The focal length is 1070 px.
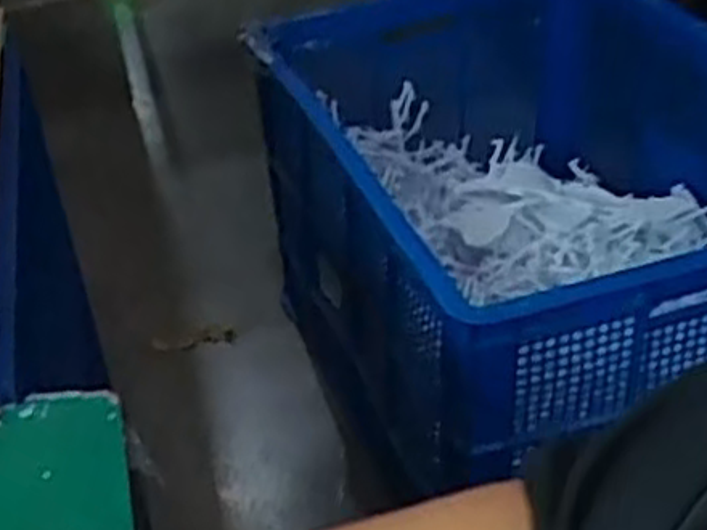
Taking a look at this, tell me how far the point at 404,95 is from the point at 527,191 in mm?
263

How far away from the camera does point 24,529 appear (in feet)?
1.676

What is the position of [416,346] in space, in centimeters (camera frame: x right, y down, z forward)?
(6.9, 9.0, 119.0)

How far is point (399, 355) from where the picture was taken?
125.7cm

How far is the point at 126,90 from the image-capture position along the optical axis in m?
2.848

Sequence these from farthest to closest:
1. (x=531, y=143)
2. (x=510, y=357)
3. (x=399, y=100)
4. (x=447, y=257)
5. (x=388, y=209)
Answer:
(x=531, y=143) → (x=399, y=100) → (x=447, y=257) → (x=388, y=209) → (x=510, y=357)

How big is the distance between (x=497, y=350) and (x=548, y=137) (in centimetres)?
89.2

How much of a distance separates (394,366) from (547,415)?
0.679ft

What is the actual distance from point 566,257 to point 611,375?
211 millimetres

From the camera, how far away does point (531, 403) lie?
1.142m

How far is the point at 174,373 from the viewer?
1657mm

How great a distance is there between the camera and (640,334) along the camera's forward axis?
45.11 inches

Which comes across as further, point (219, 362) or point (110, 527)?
point (219, 362)

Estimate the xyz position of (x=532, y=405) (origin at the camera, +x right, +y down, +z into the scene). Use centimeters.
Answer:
(18.7, 14.8, 114.5)

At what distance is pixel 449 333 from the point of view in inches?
42.74

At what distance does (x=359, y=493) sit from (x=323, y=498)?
0.172ft

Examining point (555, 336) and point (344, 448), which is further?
point (344, 448)

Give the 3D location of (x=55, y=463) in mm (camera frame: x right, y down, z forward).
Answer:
(-157, 104, 549)

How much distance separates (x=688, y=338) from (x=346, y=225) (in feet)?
1.487

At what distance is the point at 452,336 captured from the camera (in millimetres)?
1083

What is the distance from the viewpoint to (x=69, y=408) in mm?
581

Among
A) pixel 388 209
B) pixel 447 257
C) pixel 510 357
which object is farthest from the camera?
pixel 447 257

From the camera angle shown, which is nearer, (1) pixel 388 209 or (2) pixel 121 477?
(2) pixel 121 477
